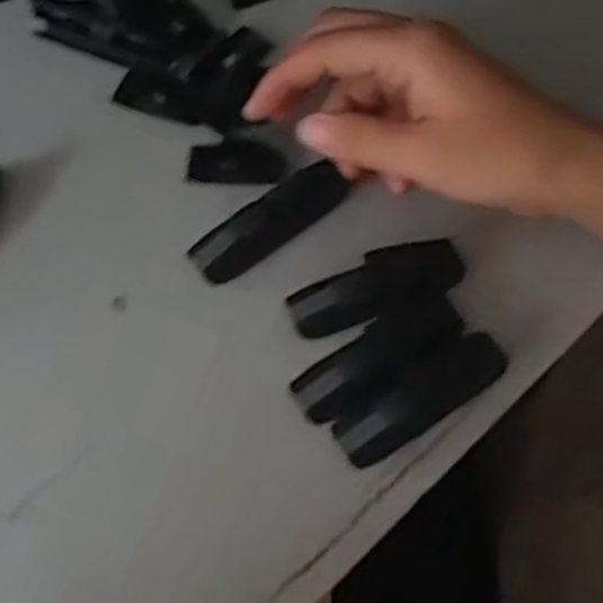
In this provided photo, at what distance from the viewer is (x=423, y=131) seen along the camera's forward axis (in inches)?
12.81

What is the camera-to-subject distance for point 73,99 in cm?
38.8

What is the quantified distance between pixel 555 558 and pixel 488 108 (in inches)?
12.16

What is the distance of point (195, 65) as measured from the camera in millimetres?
392

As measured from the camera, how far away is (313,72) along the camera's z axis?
337 mm

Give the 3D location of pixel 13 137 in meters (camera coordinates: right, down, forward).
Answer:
(-0.127, -0.073, 0.382)

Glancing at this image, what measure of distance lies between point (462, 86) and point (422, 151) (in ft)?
0.09

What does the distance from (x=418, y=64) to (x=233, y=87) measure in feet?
0.33

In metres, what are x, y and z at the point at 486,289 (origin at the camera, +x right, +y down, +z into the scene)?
(0.076, -0.006, 0.368)

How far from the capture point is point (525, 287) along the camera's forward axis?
0.37 m

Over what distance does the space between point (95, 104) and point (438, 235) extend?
163 mm

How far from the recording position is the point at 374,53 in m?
0.33

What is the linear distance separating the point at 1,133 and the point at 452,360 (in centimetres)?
21.7

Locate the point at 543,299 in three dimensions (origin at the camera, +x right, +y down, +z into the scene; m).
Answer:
(0.099, -0.002, 0.369)

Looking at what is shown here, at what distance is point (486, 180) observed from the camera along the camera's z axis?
0.33 m

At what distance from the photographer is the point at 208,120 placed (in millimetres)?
386

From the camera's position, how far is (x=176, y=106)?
38.9cm
